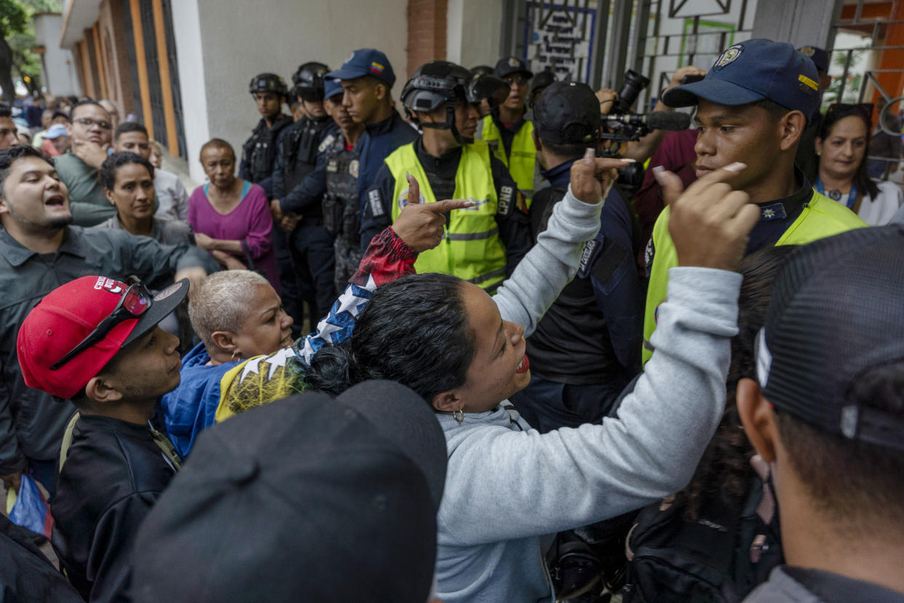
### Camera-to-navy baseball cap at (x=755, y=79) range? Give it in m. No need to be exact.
1.06 meters.

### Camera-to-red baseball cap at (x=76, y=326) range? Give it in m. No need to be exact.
1.02 meters.

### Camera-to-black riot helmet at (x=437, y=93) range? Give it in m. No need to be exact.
1.73 meters.

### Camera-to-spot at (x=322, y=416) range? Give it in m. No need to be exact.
0.53 meters.

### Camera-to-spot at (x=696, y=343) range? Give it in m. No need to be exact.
0.65 meters.

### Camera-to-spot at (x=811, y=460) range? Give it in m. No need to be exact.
0.54 meters.

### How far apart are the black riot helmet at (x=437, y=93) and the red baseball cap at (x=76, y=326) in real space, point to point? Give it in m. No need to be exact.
1.06 meters.

